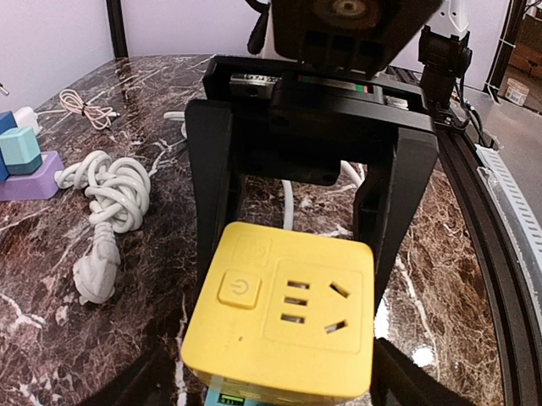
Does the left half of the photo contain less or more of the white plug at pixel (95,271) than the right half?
more

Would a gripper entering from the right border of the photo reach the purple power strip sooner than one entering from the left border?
no

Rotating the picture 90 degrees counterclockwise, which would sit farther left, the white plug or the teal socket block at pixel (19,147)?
the teal socket block

